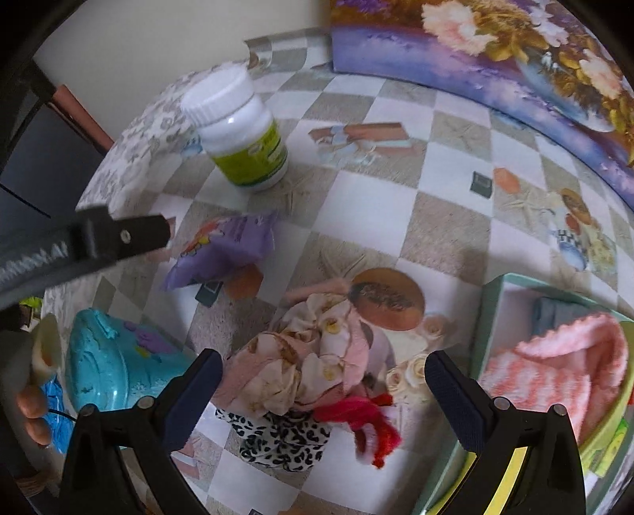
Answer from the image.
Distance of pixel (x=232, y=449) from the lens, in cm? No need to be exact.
about 14 cm
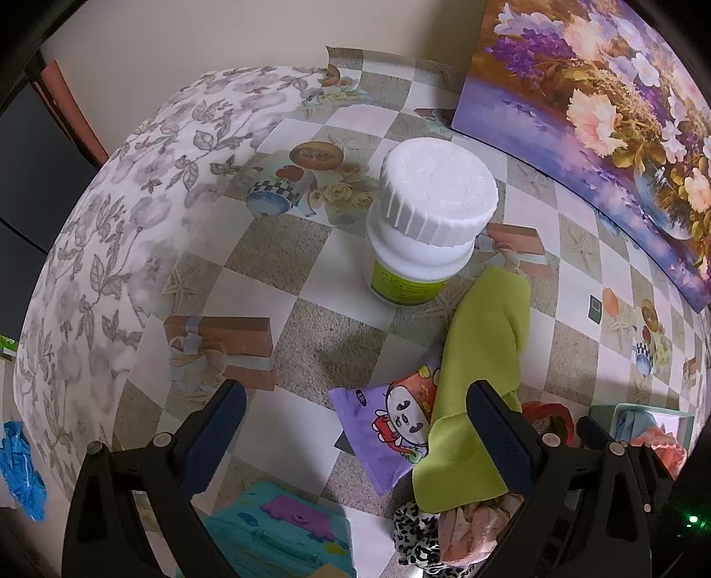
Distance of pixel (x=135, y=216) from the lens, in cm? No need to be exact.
about 21 cm
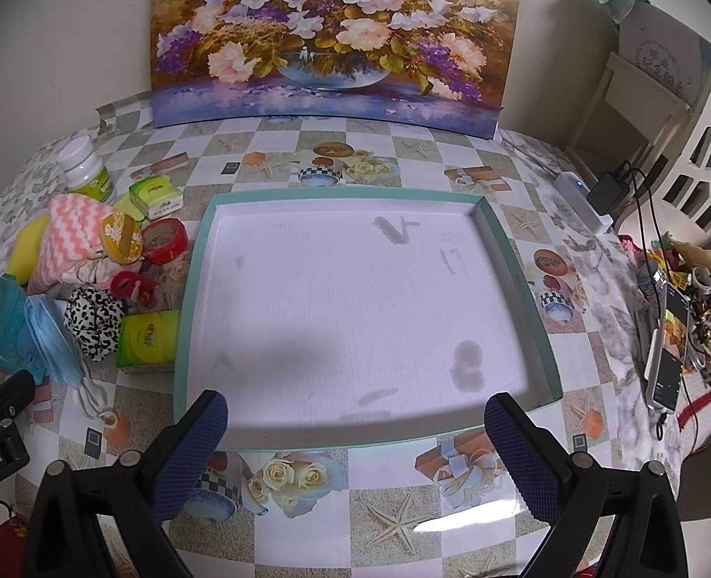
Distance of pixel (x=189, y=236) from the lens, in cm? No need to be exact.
about 28 cm
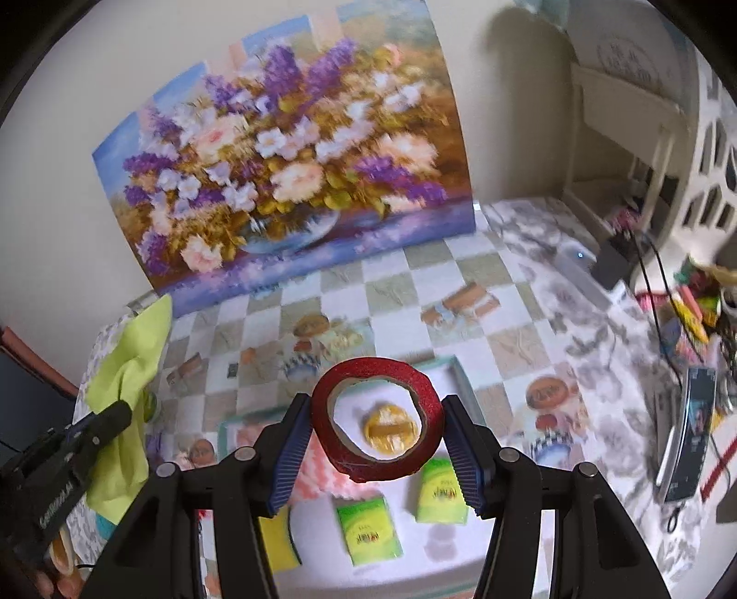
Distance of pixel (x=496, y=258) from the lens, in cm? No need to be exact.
about 37 cm
